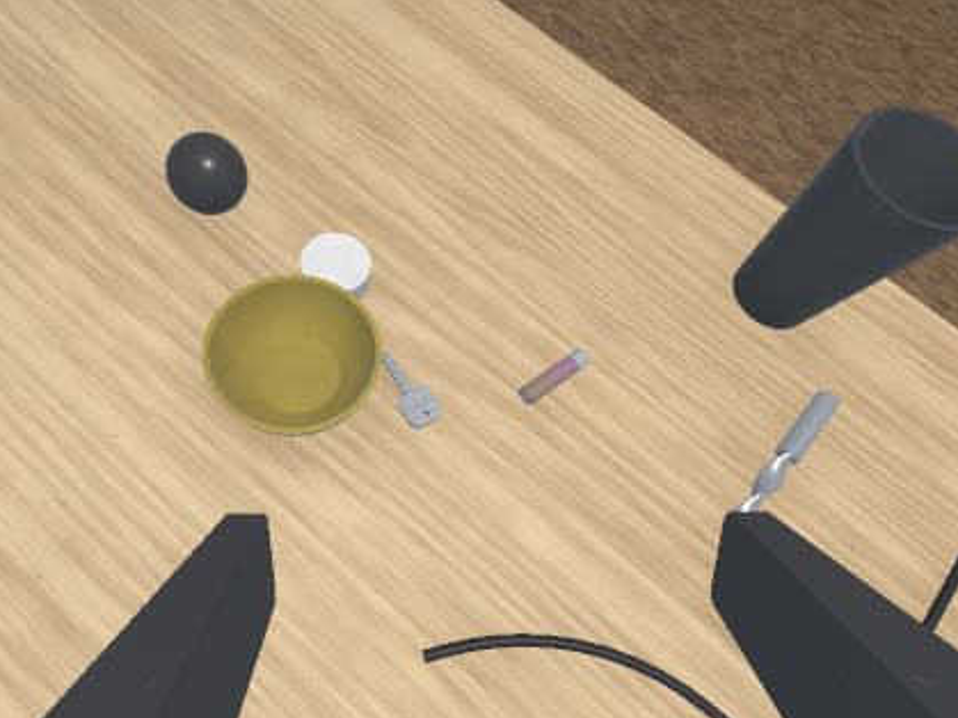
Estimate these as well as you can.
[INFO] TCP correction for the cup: right 19.2 centimeters, up 3.3 centimeters
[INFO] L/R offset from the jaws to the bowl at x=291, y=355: left 8.2 centimeters
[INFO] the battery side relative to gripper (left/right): right
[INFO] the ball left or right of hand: left
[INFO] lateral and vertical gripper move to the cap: left 5.8 centimeters, up 1.1 centimeters
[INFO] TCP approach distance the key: 22.5 centimeters
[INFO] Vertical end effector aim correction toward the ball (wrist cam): up
